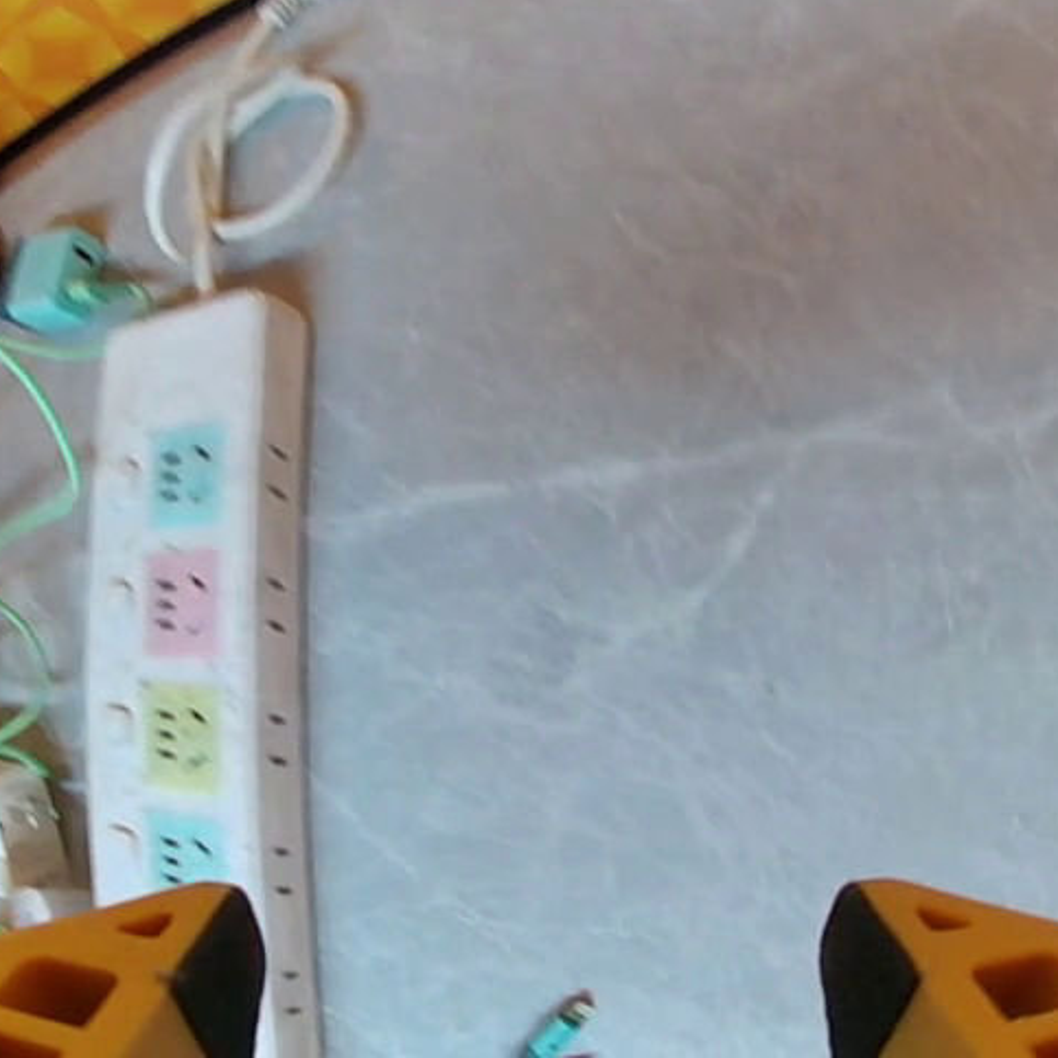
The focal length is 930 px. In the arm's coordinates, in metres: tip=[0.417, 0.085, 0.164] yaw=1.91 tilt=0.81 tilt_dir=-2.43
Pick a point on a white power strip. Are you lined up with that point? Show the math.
White power strip: at (196, 491)
Where the gripper would land if lowered vertically: (759, 766)
Error right in the image ~ -0.168 m
Error up in the image ~ 0.083 m
Image right, in the arm's axes = (cos(yaw), sin(yaw)) = (cos(1.91), sin(1.91)) = (-0.333, 0.943)
Image up, in the arm's axes = (-sin(yaw), cos(yaw)) = (-0.943, -0.333)
Move = error right * image right + error up * image up = -0.168 * (-0.333, 0.943) + 0.083 * (-0.943, -0.333) = (-0.022, -0.186) m
Goal = tip + move = (0.417, 0.085) + (-0.022, -0.186) = (0.395, -0.101) m
Length of the move = sqrt((-0.022)**2 + (-0.186)**2) = 0.187 m
Lined up (within 0.02 m)? 0.187 >= 0.02, so no
